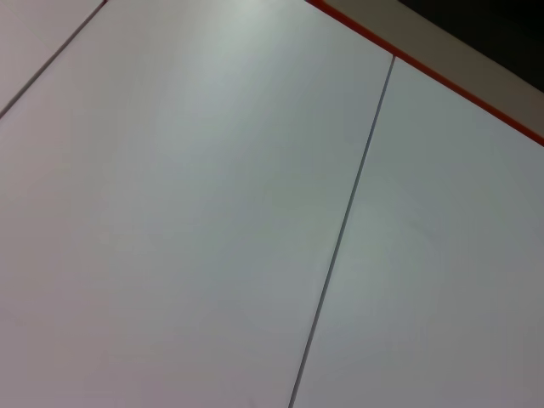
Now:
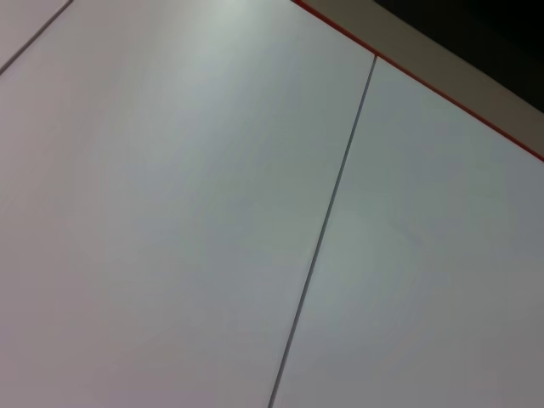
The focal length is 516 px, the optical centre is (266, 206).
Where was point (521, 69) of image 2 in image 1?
out of view
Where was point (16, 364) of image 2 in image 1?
[52, 358]
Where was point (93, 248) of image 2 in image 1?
[123, 248]
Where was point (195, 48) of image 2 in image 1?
[217, 53]
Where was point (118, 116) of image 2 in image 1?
[144, 121]
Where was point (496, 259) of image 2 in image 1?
[516, 256]
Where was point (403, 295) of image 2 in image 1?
[422, 292]
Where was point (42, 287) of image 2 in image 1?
[76, 285]
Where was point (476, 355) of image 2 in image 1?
[495, 351]
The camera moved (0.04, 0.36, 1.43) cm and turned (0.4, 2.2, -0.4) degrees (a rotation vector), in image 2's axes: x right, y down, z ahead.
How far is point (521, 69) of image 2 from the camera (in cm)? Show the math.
In image 1: out of view, so can't triangulate
Depth by eye ≈ 168.1 cm
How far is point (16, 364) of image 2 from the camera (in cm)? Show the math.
In image 1: (52, 358)
Lens distortion: small
With the camera's turn undone = (52, 358) rotated by (-0.4, -2.2, 0.4) degrees = (27, 363)
Shift in x = 27 - 16 = 11 px
Pixels from centre = 27 - 266 = -239 px
Depth = (focal length * move right - pixels from centre * move ahead) / shift = (516 * 0.04 - (-239) * 1.43) / 11 = (20.64 - (-341.77)) / 11 = 362.41 / 11 = 32.9 cm
